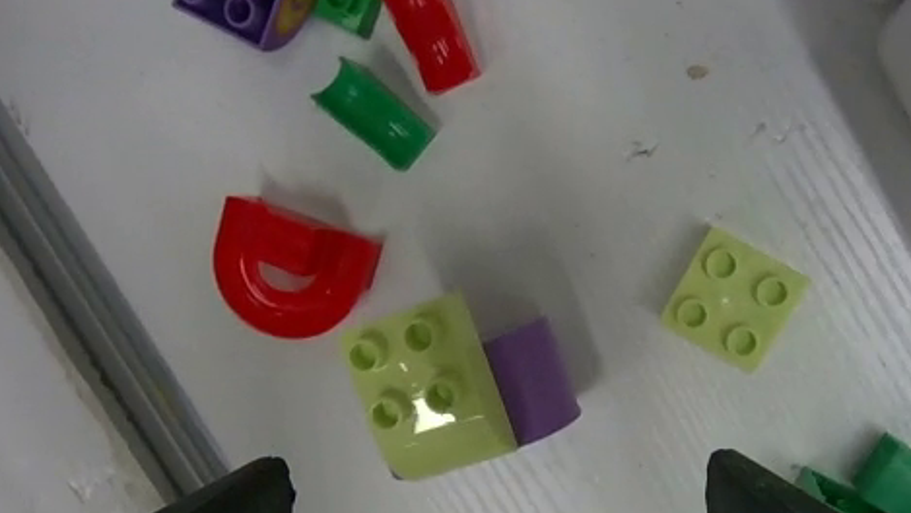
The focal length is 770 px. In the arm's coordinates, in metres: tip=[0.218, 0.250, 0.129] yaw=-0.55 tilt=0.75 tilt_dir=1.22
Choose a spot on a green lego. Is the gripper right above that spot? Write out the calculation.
Green lego: at (418, 366)
Spot straight below the gripper: (552, 404)
Gap right in the image ≈ -0.031 m
Gap up in the image ≈ 0.014 m
Image right, in the arm's axes = (cos(yaw), sin(yaw)) = (cos(-0.55), sin(-0.55)) = (0.853, -0.523)
Image up, in the arm's axes = (-sin(yaw), cos(yaw)) = (0.523, 0.853)
Move = gap right × image right + gap up × image up = -0.031 × (0.853, -0.523) + 0.014 × (0.523, 0.853) = (-0.019, 0.028) m
Target = tip + move = (0.218, 0.250) + (-0.019, 0.028) = (0.199, 0.278) m
Distance to move = √((-0.019)² + 0.028²) = 0.034 m
Lined up (within 0.02 m)? 0.034 ≥ 0.02, so no
